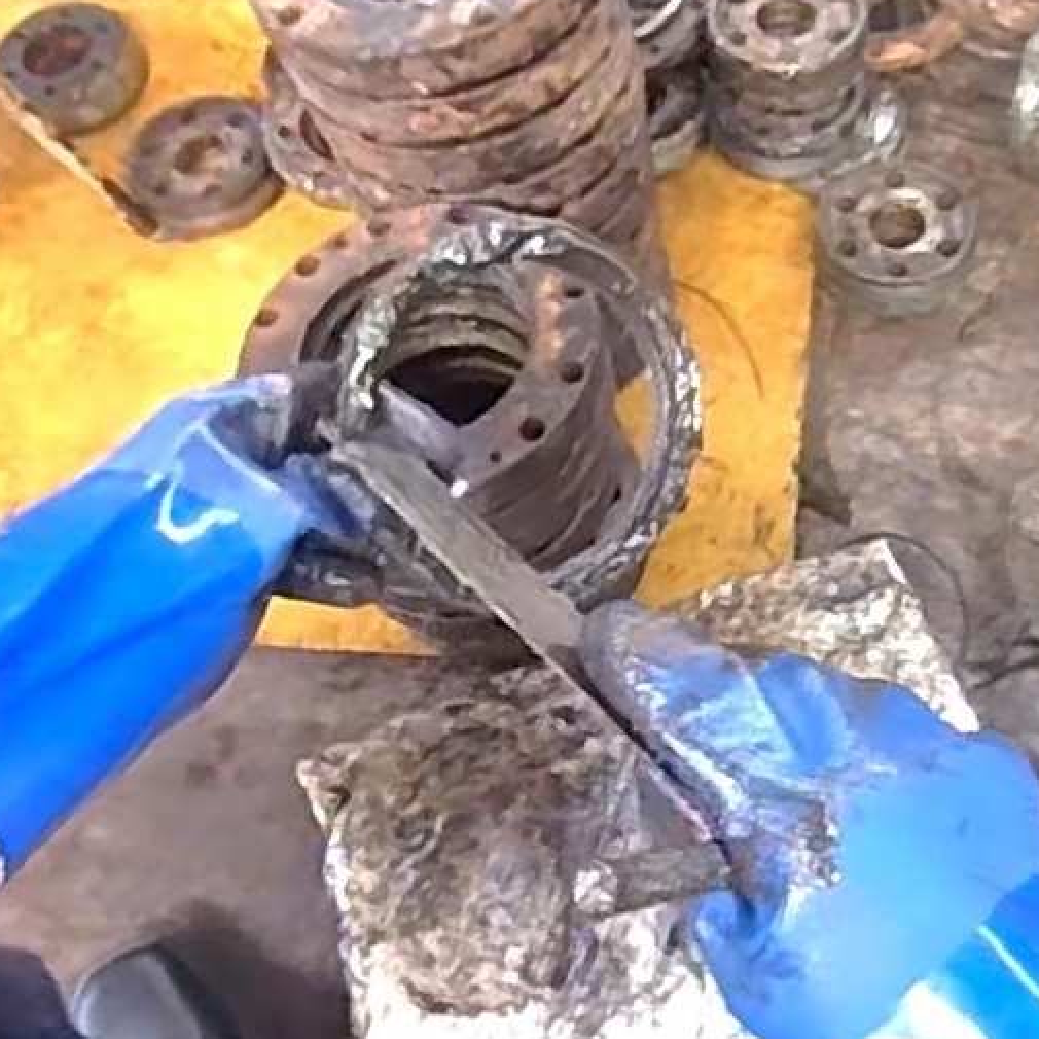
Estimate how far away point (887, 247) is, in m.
0.976
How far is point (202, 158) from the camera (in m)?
1.050
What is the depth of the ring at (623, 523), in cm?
50.7
